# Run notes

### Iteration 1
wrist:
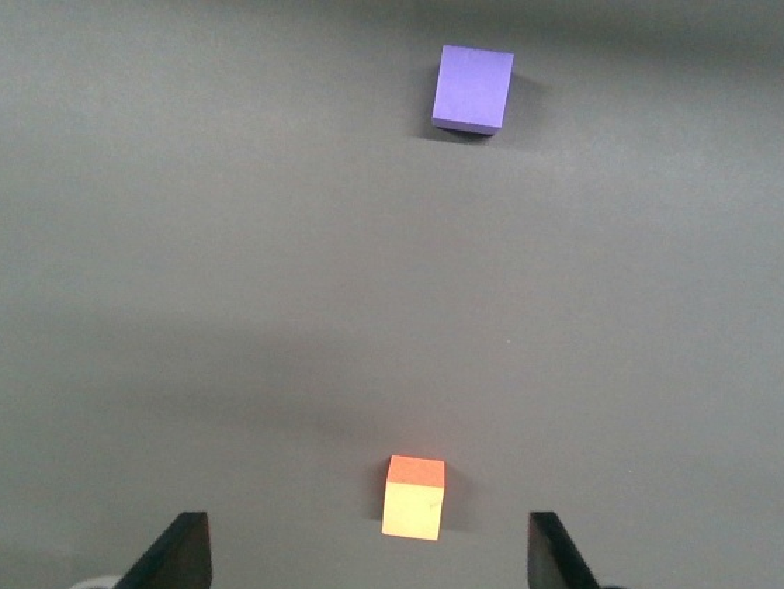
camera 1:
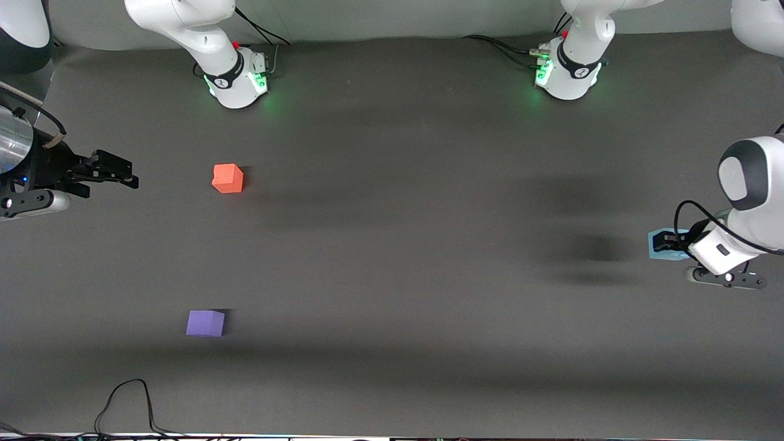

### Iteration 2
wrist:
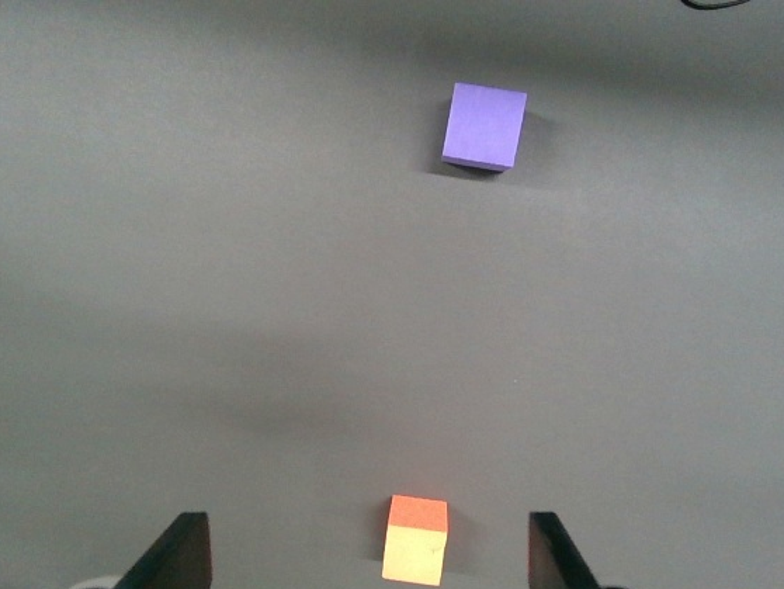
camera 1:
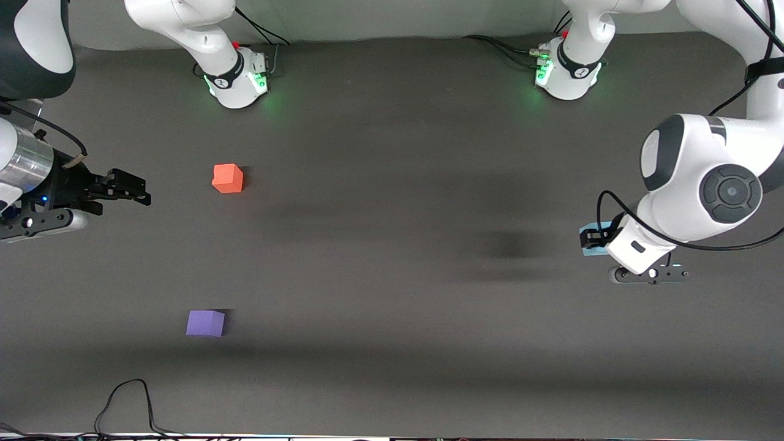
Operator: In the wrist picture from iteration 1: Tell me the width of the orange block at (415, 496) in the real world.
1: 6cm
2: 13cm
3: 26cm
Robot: 1
